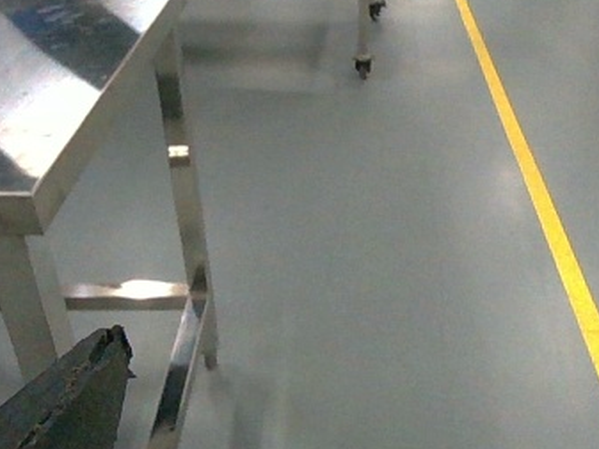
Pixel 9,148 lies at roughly twenty-four inches from the camera.
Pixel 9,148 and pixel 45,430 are twenty-three inches apart.
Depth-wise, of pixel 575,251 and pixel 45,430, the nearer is pixel 45,430.
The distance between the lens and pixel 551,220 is seventy-five inches.
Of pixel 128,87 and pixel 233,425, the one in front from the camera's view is pixel 128,87.
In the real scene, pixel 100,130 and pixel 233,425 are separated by thirty-two inches, point to point.
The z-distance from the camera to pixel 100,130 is twenty-seven inches.
